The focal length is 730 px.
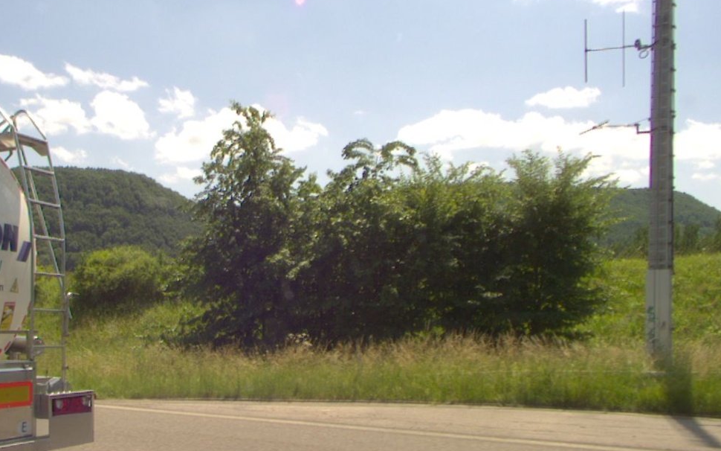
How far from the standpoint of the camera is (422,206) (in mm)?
21246

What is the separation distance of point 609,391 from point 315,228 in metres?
9.80

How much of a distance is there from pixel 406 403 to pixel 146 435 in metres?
7.16

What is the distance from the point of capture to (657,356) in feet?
62.5

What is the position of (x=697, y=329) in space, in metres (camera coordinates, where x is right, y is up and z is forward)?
(10.79, -3.37, 26.01)

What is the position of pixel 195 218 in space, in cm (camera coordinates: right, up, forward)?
(-536, 26, 2338)

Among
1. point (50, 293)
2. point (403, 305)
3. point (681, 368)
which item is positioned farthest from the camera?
point (403, 305)

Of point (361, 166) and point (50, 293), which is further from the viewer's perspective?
point (361, 166)

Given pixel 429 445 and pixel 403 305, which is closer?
pixel 429 445

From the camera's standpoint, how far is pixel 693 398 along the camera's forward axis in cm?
1504

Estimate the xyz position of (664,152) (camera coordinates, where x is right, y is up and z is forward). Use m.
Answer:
(7.24, 1.62, 19.87)

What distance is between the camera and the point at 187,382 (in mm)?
15631

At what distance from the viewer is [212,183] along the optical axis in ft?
76.3

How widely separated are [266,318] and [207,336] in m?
2.02

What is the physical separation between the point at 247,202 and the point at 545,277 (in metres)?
9.54

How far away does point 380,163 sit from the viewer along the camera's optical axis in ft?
75.5

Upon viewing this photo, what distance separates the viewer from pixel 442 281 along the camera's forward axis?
2191 centimetres

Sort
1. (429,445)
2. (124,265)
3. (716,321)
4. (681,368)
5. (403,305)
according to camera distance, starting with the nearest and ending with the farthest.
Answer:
1. (429,445)
2. (681,368)
3. (403,305)
4. (716,321)
5. (124,265)

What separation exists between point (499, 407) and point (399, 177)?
9966 mm

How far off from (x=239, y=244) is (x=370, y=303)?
18.4 ft

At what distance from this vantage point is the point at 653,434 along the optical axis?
467 inches

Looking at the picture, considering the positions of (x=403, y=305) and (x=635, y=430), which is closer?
(x=635, y=430)

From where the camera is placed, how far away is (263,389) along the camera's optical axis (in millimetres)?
15637
